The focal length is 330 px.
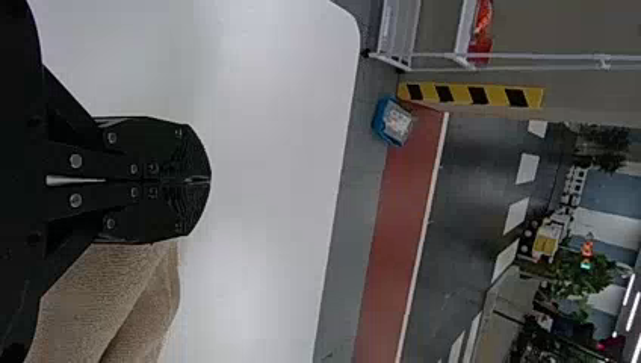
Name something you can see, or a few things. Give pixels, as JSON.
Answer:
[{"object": "towel", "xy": [114, 301]}]

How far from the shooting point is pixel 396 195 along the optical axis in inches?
94.07

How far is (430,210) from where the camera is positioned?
293.3 centimetres

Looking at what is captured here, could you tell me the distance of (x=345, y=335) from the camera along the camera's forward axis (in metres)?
2.248

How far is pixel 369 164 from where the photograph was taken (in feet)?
6.672

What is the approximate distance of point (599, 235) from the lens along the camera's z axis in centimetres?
1143.7

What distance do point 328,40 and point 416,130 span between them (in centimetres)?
214.6

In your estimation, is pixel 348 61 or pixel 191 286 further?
pixel 348 61

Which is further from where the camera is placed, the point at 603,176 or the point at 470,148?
the point at 603,176

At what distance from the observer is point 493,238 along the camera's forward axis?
5.230m

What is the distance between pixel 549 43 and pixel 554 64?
0.111m

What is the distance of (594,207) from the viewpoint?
11.590m

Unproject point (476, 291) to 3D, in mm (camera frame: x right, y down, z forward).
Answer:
(2470, 1758, 5146)

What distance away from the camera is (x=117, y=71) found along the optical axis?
0.251 meters

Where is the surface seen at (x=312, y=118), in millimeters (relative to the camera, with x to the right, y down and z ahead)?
(-11, -78, 420)

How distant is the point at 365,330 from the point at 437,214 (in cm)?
131.1

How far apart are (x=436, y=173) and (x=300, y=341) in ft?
8.610

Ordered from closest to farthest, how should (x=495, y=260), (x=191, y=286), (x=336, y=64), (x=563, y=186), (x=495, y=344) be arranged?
(x=191, y=286) < (x=336, y=64) < (x=495, y=260) < (x=495, y=344) < (x=563, y=186)
